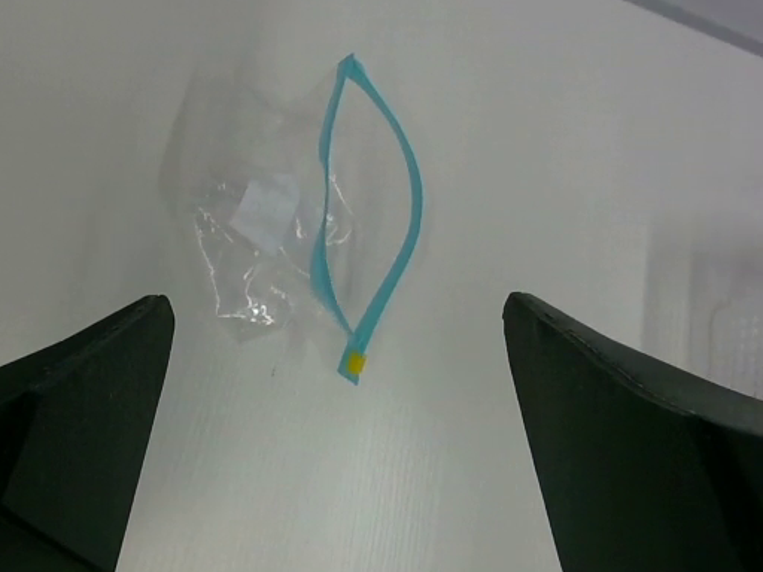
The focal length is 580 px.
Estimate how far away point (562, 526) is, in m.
0.11
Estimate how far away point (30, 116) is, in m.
0.41
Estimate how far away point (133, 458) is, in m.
0.12
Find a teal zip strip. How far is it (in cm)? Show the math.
Location: (349, 69)
Edge pixels: (356, 383), (377, 91)
Size in the image = sqrt((377 - 356)^2 + (383 - 91)^2) = 293 px
Real size: about 23.8 cm
Distance = focal length * real size / size in the image = 580 * 23.8 / 293 = 47.1 cm
